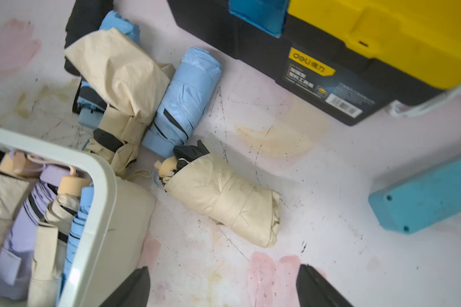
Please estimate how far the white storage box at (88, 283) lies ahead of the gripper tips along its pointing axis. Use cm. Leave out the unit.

3.1

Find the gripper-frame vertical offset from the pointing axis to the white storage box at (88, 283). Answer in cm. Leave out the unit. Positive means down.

5.1

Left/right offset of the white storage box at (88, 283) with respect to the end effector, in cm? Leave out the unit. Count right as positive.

-10.2

